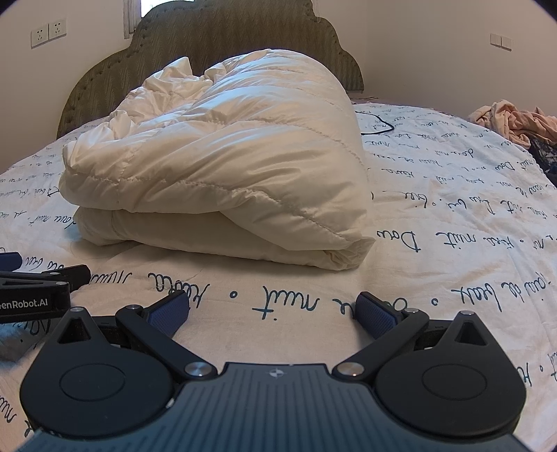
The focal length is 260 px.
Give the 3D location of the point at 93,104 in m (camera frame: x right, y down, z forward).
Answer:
(-0.764, -0.539, 0.781)

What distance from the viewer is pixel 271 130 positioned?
149 mm

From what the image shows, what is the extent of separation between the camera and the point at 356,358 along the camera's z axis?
0.203ft

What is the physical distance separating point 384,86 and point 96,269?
7.527ft

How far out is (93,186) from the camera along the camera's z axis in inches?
5.31

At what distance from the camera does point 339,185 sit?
5.89 inches

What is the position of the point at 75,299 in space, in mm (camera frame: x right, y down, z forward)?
(-141, 47, 137)

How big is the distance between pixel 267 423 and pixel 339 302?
0.11 m

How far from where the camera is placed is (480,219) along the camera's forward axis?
21.2cm

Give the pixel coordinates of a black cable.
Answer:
[392,127]

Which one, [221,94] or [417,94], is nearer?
[221,94]

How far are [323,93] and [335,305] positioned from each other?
180mm

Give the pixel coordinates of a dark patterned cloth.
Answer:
(546, 153)

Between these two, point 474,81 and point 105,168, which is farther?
point 474,81

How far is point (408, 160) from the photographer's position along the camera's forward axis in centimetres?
34.0

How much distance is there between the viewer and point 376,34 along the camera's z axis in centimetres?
156.8

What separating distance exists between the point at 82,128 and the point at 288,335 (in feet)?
3.04

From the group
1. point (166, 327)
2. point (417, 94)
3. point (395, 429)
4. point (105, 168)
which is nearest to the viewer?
point (395, 429)

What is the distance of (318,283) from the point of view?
160mm
